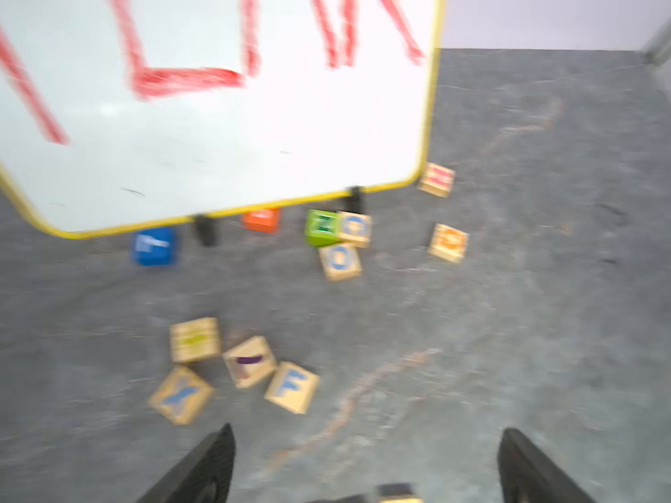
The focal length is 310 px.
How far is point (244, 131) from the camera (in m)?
0.267
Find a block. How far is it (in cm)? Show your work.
Position in the image: (184, 391)
Edge pixels: (163, 381), (200, 410)
Span in the image = √((200 − 163)² + (410 − 381)²) = 47 px
True span ≈ 3.6 cm
Depth = focal length × true span ÷ span in the image = 310 × 3.6 ÷ 47 = 23.7 cm
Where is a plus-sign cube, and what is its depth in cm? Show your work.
Position in the image: (320, 232)
Edge pixels: (321, 210), (321, 246)
Span in the image = 246 − 210 = 36 px
True span ≈ 3.5 cm
Depth = focal length × true span ÷ span in the image = 310 × 3.5 ÷ 36 = 30.1 cm
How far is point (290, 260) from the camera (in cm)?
31.2
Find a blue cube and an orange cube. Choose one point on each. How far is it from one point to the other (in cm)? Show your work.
Blue cube: at (154, 241), depth ≈ 28.5 cm
Orange cube: at (262, 220), depth ≈ 30.8 cm
Gap across the image ≈ 9.4 cm
Depth gap = 30.8 − 28.5 = 2.3 cm
Distance = √(gap across the image² + depth gap²) = √(9.4² + 2.3²) = 9.7 cm
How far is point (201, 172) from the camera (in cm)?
27.4
